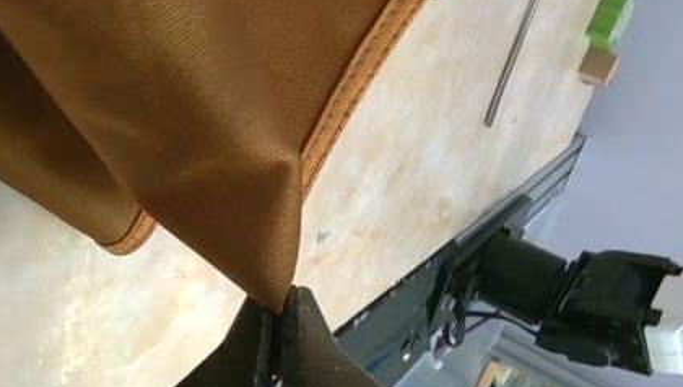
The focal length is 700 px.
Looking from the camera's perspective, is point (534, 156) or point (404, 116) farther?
point (534, 156)

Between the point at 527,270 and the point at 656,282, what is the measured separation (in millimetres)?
93

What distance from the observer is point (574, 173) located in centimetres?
87.0

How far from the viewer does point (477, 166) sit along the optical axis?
19.46 inches

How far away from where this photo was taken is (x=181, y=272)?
226 millimetres

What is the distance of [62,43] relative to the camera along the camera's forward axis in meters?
0.101

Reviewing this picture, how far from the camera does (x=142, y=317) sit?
217mm

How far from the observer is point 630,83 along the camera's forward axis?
80.1 cm

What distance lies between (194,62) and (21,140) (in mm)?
53

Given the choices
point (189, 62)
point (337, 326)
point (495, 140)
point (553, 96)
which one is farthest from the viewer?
point (553, 96)

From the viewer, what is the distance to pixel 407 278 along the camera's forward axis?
467mm

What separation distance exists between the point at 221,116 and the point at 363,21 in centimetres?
4.9

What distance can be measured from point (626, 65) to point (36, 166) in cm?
76.3

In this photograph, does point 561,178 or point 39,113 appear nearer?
point 39,113

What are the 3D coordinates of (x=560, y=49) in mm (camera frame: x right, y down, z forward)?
(164, -109, 552)

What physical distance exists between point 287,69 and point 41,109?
5.0 centimetres

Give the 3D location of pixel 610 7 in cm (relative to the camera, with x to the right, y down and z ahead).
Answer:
(22.0, -15.4, 60.4)

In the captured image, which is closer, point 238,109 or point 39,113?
point 238,109

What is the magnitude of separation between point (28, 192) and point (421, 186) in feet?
0.925

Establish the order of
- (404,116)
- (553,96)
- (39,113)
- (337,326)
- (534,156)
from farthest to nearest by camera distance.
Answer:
(534,156), (553,96), (337,326), (404,116), (39,113)

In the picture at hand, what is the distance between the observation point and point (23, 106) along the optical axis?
0.439 ft

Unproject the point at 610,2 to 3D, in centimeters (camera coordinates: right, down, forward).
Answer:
(22.0, -15.7, 60.3)

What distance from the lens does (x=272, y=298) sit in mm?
127
